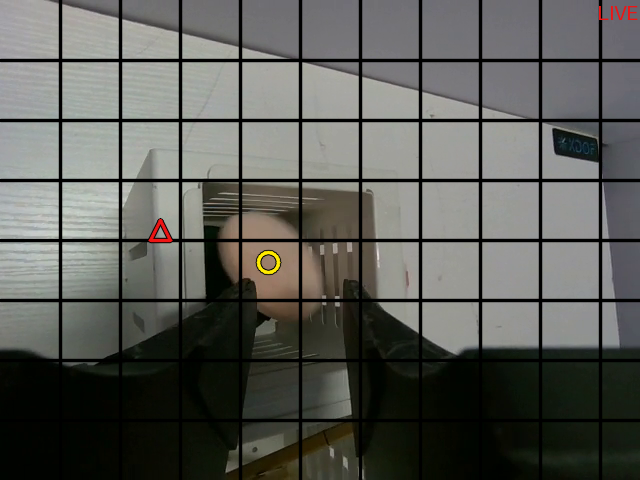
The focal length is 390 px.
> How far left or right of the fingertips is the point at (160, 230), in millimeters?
left 45
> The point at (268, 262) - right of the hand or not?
Nope.
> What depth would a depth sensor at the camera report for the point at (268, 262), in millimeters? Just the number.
190
